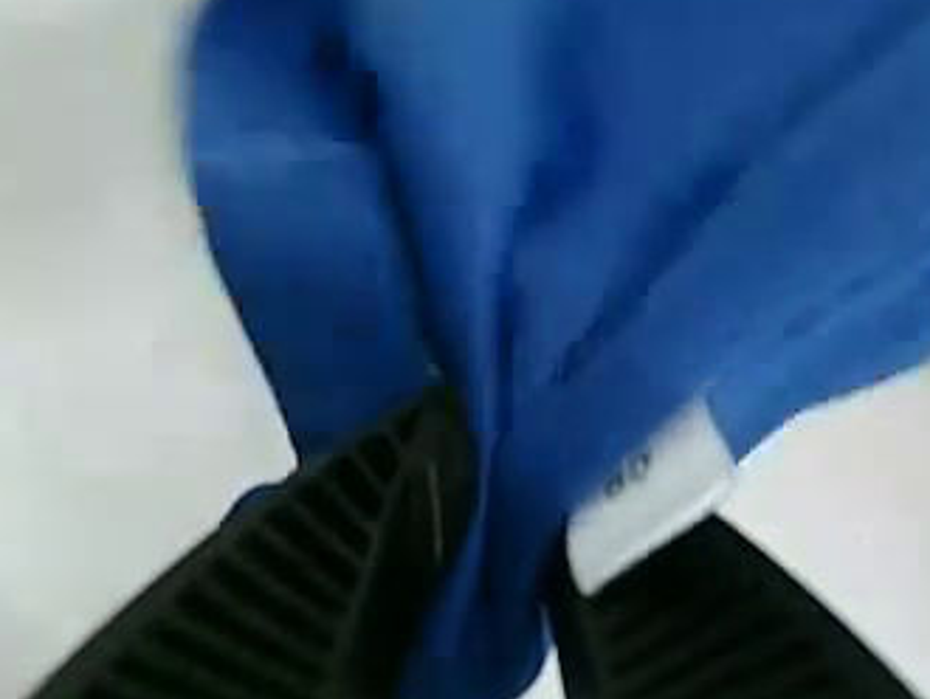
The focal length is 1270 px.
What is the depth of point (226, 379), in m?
0.20
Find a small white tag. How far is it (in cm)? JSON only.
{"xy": [649, 486], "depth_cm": 10.8}
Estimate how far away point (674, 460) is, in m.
0.11
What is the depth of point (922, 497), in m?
0.22
